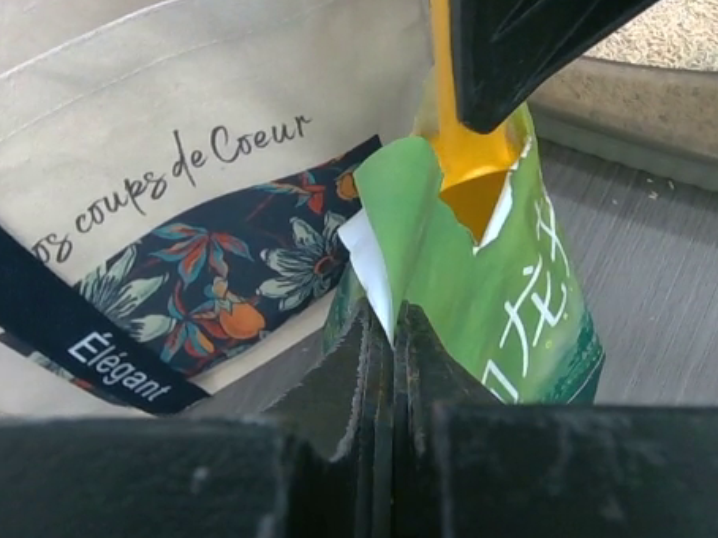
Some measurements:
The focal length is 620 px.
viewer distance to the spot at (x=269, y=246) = 14.7 inches
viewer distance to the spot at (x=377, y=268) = 5.7 inches
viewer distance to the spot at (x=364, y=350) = 4.4 inches
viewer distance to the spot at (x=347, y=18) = 10.9 inches
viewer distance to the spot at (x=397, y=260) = 5.8 inches
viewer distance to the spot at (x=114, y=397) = 15.9 inches
